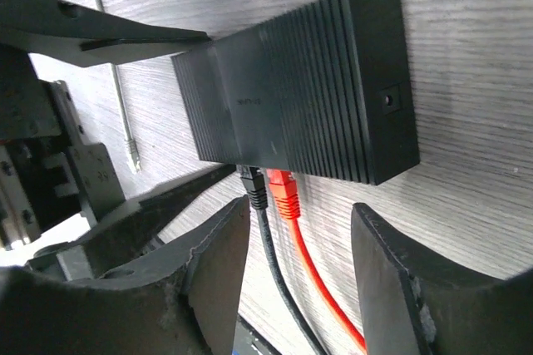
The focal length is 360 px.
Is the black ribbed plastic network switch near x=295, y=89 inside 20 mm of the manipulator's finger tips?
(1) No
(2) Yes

1

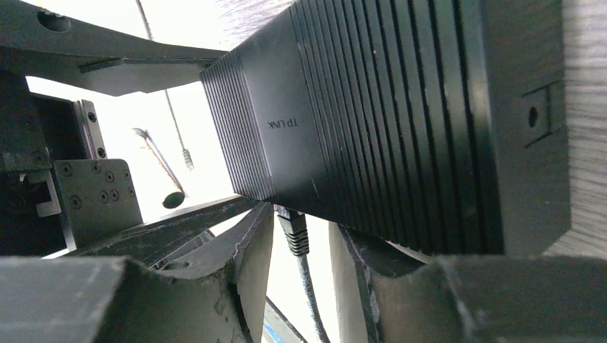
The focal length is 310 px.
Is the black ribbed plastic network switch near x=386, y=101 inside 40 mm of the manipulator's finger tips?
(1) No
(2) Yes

1

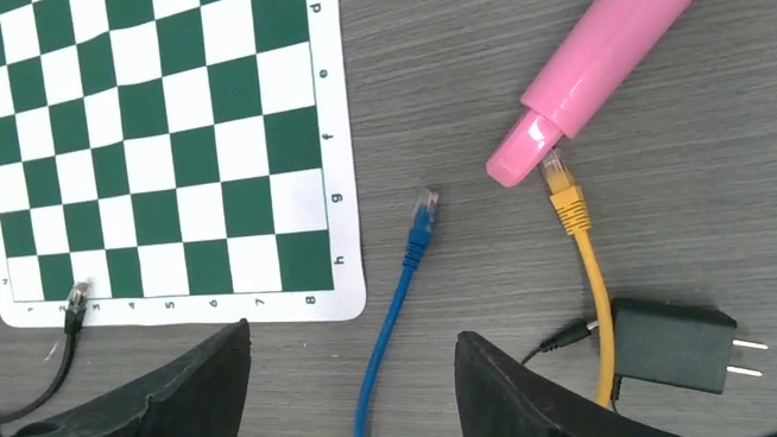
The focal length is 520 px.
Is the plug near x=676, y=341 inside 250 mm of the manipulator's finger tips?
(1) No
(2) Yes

2

